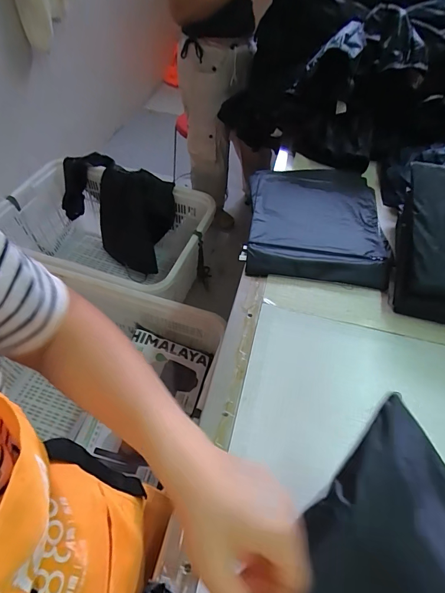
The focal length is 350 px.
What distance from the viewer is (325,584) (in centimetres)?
27.4

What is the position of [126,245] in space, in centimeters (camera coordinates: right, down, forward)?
(-43.3, -23.0, 159.2)

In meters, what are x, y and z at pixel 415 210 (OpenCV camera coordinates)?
(0.360, -0.162, 0.660)

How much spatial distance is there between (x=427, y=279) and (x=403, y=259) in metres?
0.085

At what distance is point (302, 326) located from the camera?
622 millimetres

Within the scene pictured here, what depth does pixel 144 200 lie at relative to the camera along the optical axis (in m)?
1.457

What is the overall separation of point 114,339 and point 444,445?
491mm

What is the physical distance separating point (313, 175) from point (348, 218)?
168 mm

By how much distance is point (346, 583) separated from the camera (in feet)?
0.903

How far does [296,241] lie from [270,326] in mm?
208

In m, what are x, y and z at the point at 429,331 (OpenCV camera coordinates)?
(0.366, 0.062, 0.624)

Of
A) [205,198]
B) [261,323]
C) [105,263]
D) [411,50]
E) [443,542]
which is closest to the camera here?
[443,542]

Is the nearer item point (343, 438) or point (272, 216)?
point (343, 438)

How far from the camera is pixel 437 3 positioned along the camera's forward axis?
107.3cm

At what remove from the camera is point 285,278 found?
676mm

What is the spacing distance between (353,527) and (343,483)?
0.040 meters

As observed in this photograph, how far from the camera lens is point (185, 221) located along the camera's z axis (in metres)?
1.568

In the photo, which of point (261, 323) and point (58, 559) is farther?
point (261, 323)

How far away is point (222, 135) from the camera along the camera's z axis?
54.46 inches

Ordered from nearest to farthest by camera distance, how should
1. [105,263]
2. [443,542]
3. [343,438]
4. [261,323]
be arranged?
1. [443,542]
2. [343,438]
3. [261,323]
4. [105,263]

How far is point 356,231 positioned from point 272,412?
0.443m

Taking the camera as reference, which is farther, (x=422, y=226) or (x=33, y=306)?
(x=422, y=226)

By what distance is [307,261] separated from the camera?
2.256ft
